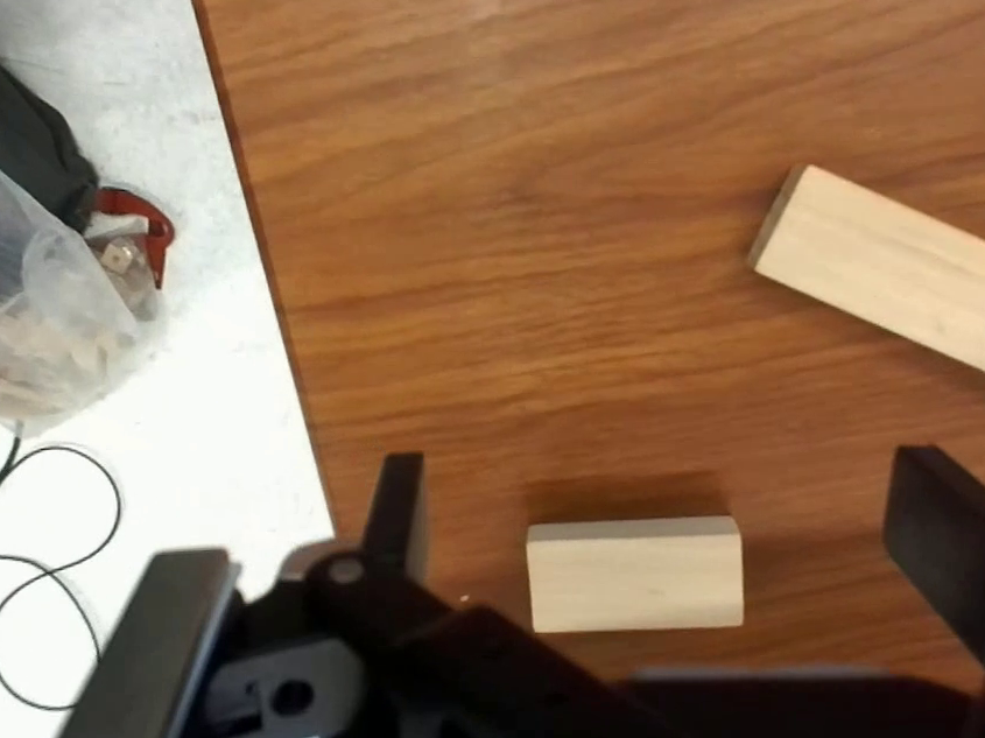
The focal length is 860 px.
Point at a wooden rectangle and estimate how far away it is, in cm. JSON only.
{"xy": [860, 252], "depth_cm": 21.9}
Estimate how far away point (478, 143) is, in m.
0.24
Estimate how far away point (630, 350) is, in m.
0.25
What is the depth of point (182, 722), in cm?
8.6
